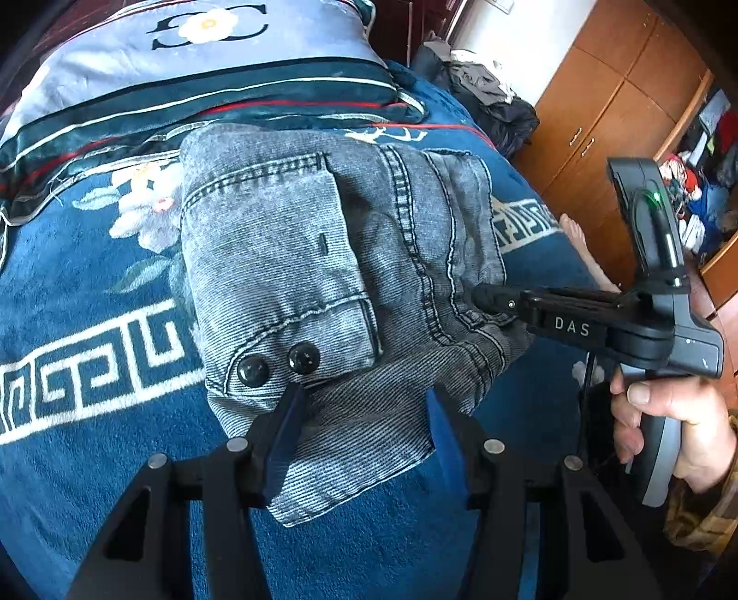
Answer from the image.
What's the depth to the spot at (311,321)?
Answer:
12.4 centimeters.
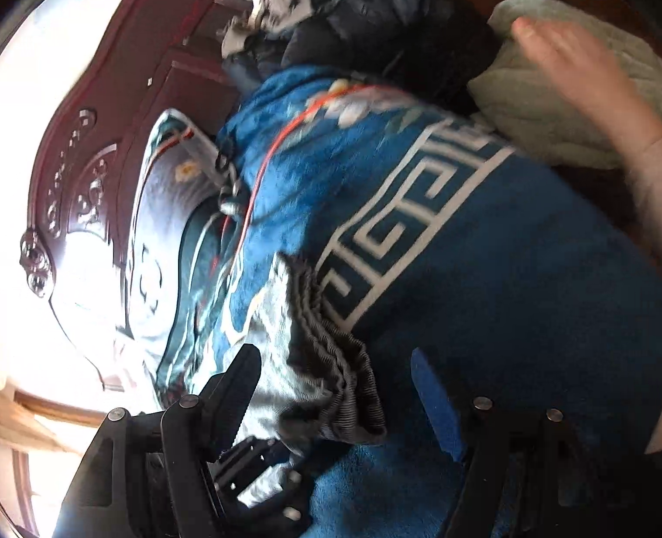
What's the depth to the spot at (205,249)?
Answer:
38.2 centimeters.
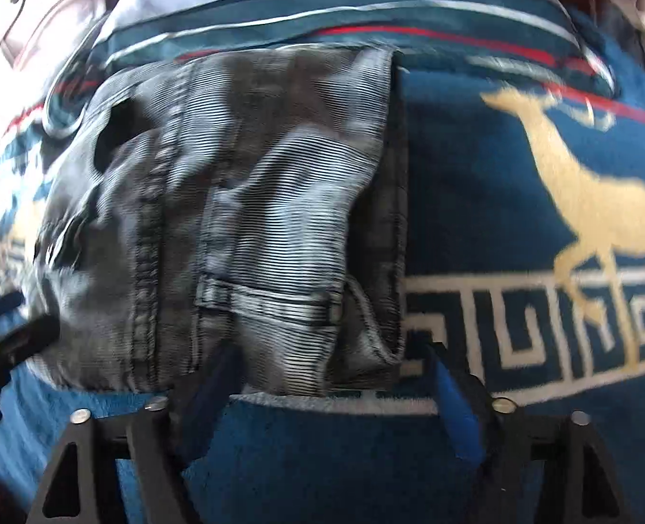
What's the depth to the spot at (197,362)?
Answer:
10.5 centimeters.
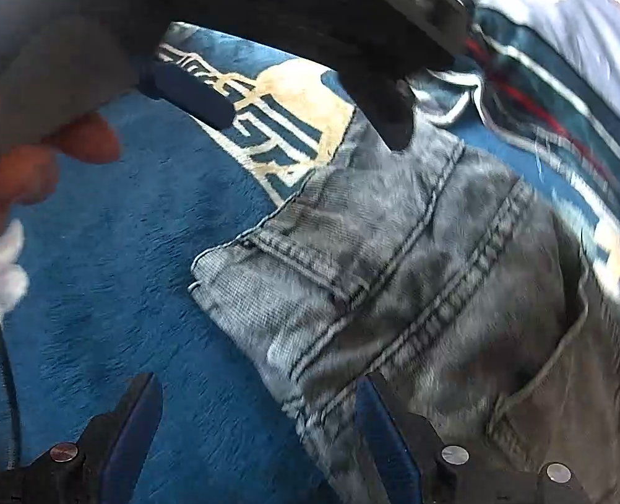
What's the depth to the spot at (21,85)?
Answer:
6.0 centimeters.
